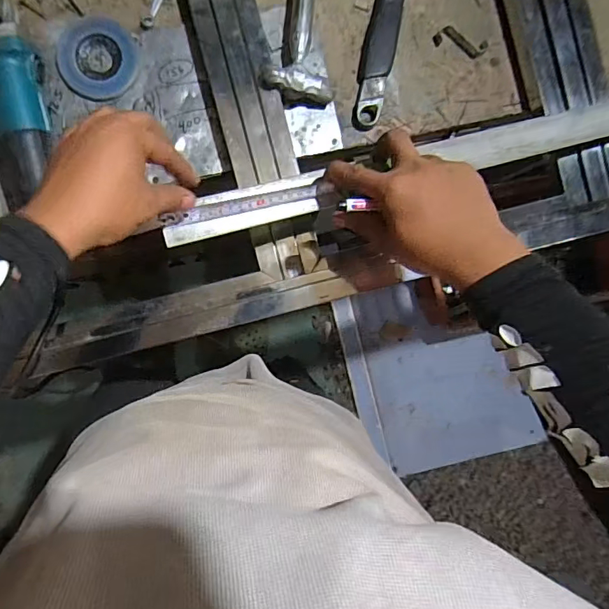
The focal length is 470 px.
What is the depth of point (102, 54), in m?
0.576
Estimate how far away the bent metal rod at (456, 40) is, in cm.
59.0
